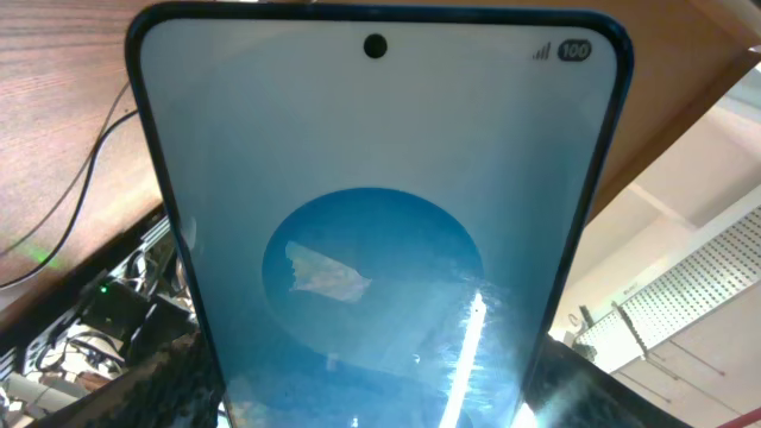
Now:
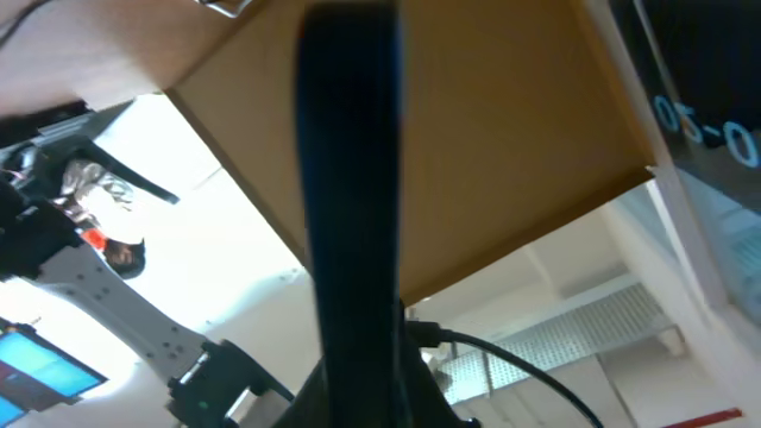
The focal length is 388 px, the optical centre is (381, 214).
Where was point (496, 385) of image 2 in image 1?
[649, 344]
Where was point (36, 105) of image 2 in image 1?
[133, 218]
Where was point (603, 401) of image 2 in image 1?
out of view
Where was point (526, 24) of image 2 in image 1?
out of view
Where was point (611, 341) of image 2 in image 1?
out of view
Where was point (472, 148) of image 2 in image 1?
hidden
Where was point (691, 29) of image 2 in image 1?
out of view
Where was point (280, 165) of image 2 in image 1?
hidden
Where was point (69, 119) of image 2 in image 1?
[161, 219]
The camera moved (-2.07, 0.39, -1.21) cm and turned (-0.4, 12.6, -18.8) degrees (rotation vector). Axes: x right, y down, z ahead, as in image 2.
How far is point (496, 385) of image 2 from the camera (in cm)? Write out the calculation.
Match in image 1: (649, 344)
Lens distortion: small
With the camera's turn undone = (649, 344) rotated by (0.4, -12.6, 18.8) degrees = (491, 386)
Parallax in x = 491 − 496 = -5 px, too small to triangulate
Depth ≈ 241.5 cm
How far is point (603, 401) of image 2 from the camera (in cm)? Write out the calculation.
Match in image 1: out of view, so can't triangulate
Depth ≈ 230.1 cm
